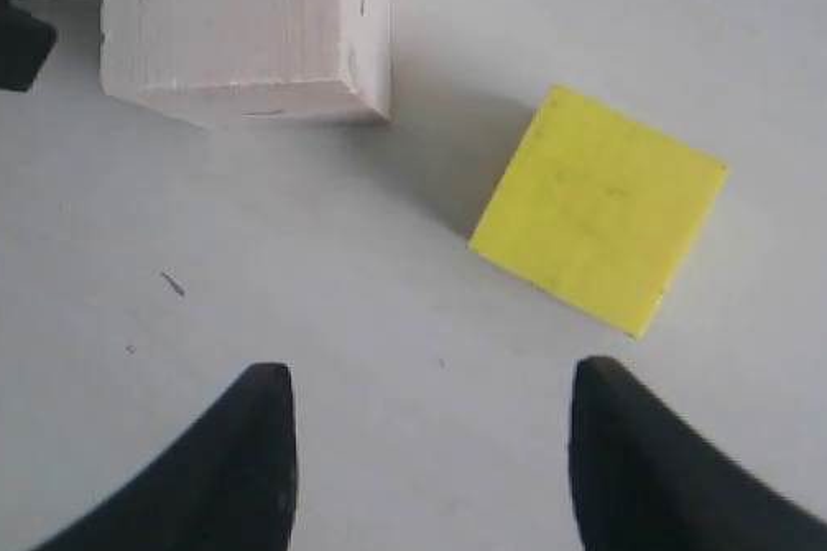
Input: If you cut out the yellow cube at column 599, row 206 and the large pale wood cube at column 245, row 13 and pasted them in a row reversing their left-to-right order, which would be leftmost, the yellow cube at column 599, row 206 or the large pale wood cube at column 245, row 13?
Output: The yellow cube
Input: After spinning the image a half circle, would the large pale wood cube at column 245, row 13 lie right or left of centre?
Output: Right
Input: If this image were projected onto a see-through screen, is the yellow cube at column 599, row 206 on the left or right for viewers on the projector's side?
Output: Right
